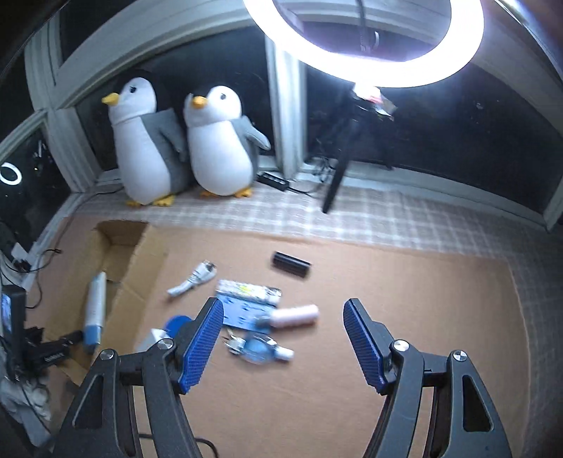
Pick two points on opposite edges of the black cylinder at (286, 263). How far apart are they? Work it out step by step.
Physical span ≈ 5.4 cm
Endpoints: (271, 257), (309, 272)
Span in the image = √((309 - 271)² + (272 - 257)²) = 41 px
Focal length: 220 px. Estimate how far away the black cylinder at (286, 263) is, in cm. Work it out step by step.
Depth = focal length × physical span / span in the image = 220 × 5.4 / 41 = 29.0 cm
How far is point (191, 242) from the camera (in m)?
0.335
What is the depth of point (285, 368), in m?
0.213
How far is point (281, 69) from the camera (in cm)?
25.5
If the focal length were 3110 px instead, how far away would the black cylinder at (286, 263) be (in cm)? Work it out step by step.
Depth = focal length × physical span / span in the image = 3110 × 5.4 / 41 = 409.6 cm
